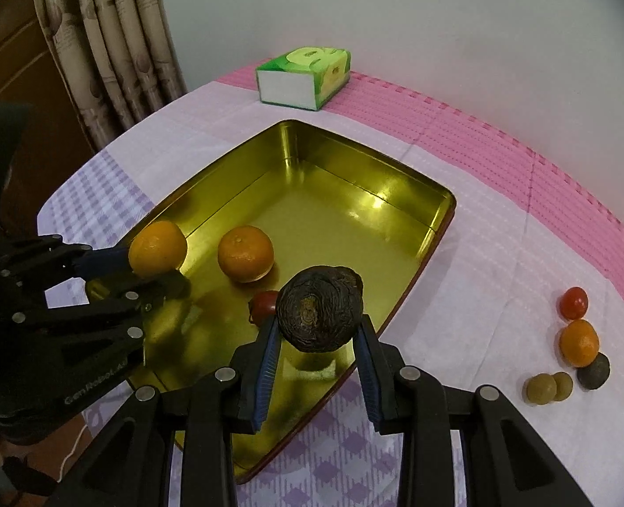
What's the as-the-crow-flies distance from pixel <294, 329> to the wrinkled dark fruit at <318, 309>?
roughly 1.3 cm
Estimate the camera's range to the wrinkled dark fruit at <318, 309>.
roughly 10.9 cm
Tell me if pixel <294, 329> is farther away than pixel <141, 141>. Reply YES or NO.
NO
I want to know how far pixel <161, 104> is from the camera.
roughly 82.2 cm
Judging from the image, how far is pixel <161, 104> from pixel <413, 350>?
roughly 112.6 cm
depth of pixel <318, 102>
roughly 32.9 cm
